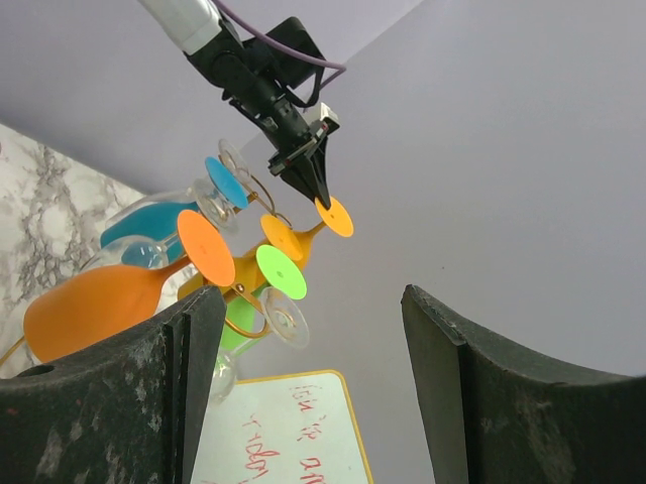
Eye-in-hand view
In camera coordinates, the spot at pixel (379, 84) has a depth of 89.2 cm.
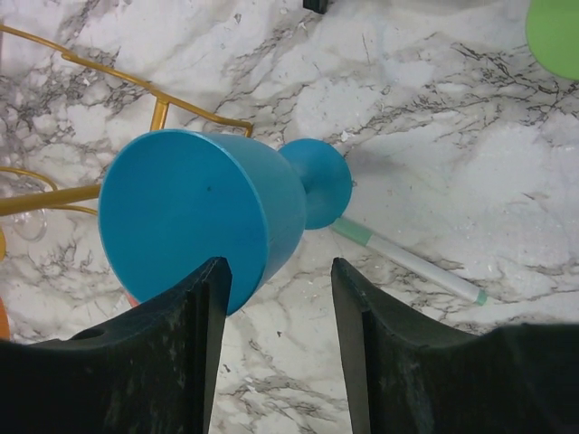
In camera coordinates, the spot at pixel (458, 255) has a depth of 26.0 cm.
